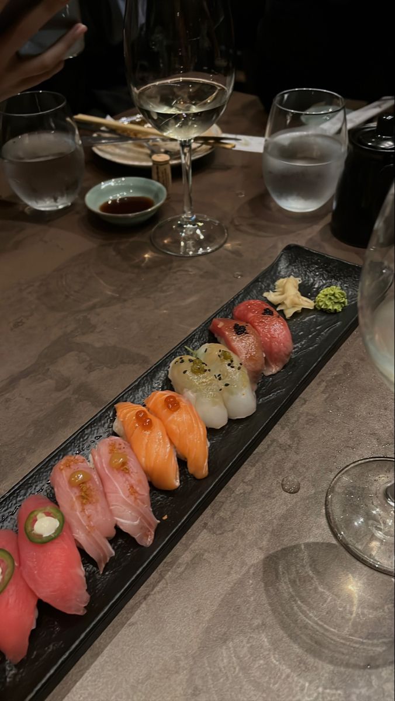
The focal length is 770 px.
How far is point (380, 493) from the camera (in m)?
0.502
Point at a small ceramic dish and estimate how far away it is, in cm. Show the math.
Position in the image: (122, 192)
Edge pixels: (85, 201), (166, 195)
Span in the image = √((166 − 85)² + (201 − 195)²) = 81 px
Physical span ≈ 7.8 cm
Distance from the camera = focal length × physical span / span in the image = 770 × 7.8 / 81 = 74.1 cm
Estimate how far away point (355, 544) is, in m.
0.482
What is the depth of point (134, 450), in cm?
51.0
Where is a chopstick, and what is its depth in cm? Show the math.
Position in the image: (146, 131)
Edge pixels: (74, 118), (233, 145)
Span in the image = √((233 − 74)² + (145 − 118)²) = 161 px
Physical span ≈ 17.0 cm
Distance from the camera = focal length × physical span / span in the image = 770 × 17.0 / 161 = 81.3 cm
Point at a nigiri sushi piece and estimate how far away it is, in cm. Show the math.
Position in the image: (49, 556)
Edge pixels: (28, 497), (70, 612)
Span in the image = √((70 − 28)² + (612 − 497)²) = 122 px
Physical span ≈ 7.3 cm
Distance from the camera = focal length × physical span / span in the image = 770 × 7.3 / 122 = 46.1 cm
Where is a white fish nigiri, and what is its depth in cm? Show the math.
Position in the image: (84, 507)
Edge pixels: (66, 456), (105, 564)
Span in the image = √((105 − 66)² + (564 − 456)²) = 115 px
Physical span ≈ 7.2 cm
Distance from the camera = focal length × physical span / span in the image = 770 × 7.2 / 115 = 48.2 cm
